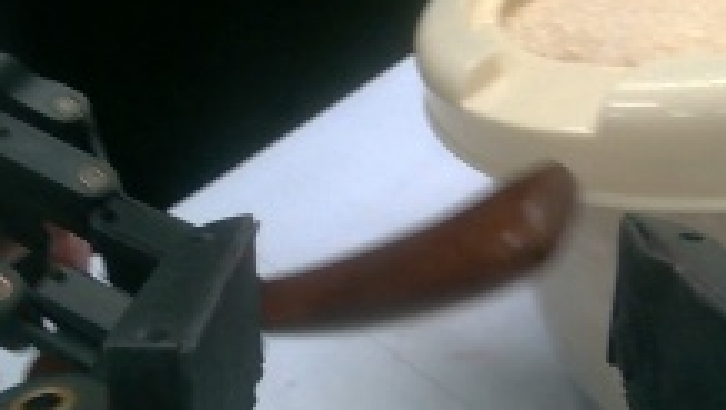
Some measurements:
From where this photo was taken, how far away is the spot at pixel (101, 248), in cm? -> 15.9 cm
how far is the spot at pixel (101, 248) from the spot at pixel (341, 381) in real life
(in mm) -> 193 mm
